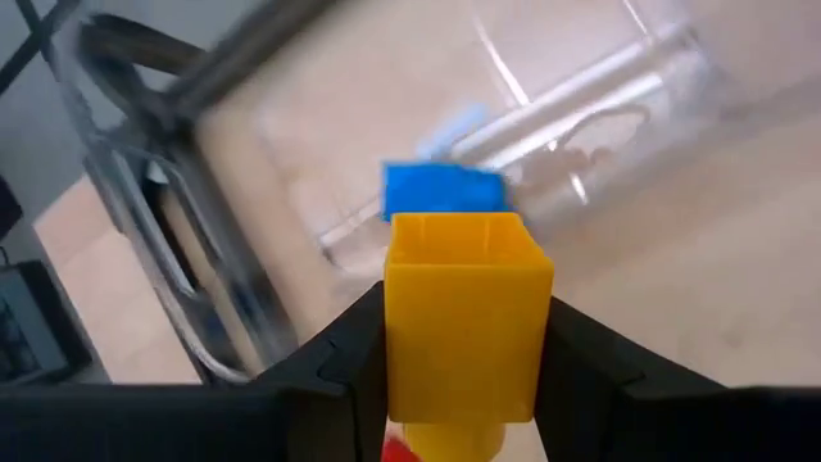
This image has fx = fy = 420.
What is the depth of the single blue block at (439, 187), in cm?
20.7
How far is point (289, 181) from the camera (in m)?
0.266
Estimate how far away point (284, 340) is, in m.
0.271
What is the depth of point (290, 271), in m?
0.275
